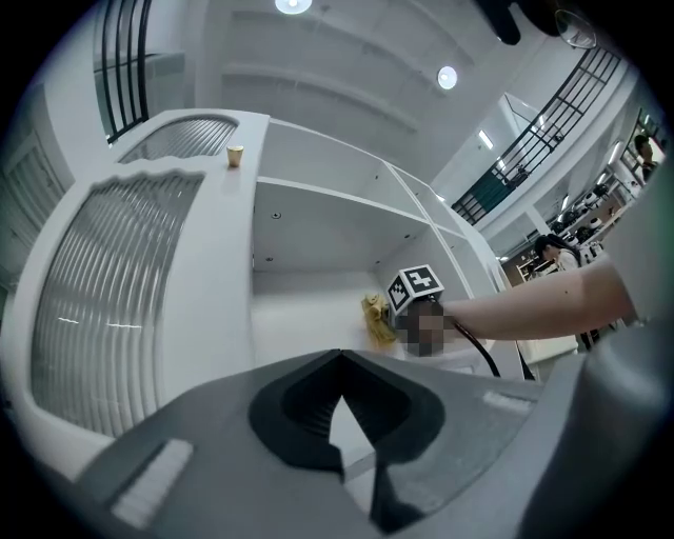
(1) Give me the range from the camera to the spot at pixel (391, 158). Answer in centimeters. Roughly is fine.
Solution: 306 centimetres
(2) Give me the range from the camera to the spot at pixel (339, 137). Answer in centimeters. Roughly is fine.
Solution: 243 centimetres
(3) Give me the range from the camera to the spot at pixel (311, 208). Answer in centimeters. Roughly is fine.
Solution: 24 centimetres
